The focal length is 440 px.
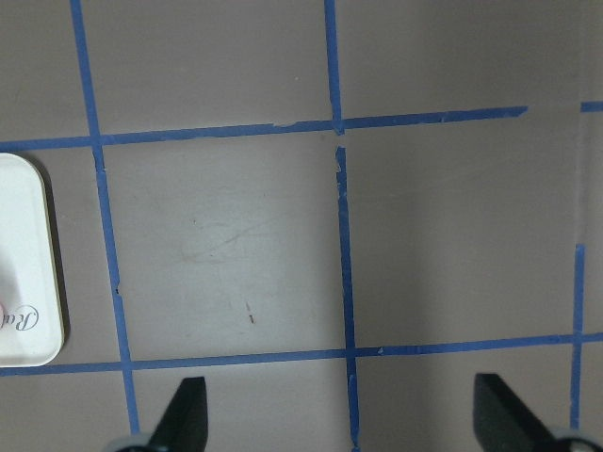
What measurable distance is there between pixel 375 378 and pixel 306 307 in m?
0.109

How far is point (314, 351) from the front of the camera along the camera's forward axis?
468 millimetres

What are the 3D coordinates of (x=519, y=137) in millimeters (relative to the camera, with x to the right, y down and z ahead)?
(211, -87, 429)

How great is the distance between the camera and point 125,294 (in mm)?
459

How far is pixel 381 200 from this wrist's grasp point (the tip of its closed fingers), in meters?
0.300

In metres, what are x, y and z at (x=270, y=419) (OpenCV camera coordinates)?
(-0.038, 0.215, 0.481)

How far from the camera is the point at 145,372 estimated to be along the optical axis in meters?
0.473

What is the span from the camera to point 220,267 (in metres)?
0.453

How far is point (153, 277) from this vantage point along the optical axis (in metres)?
0.455

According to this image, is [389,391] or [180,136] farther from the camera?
[389,391]

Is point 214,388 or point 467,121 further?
point 214,388

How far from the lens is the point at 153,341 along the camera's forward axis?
1.532 feet

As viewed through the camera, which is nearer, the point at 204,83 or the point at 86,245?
the point at 204,83

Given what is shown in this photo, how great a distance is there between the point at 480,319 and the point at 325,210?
202 millimetres

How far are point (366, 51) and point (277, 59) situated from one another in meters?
0.086

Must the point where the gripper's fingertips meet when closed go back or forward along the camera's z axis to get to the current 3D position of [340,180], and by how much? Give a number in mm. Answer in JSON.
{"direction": "forward", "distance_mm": 277}

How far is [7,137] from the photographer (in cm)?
43.2

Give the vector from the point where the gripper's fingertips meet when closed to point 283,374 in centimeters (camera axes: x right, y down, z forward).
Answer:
(-3.6, 10.3, 31.2)

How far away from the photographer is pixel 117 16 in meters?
0.413

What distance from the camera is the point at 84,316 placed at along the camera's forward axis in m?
0.463

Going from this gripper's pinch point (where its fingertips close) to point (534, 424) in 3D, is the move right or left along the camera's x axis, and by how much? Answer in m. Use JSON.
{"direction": "right", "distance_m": 0.048}

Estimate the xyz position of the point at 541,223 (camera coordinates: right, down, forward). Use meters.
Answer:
(0.240, -0.002, 0.443)

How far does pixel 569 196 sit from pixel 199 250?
380 mm

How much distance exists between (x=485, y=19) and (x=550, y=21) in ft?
0.203

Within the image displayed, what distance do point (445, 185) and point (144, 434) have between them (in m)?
0.424
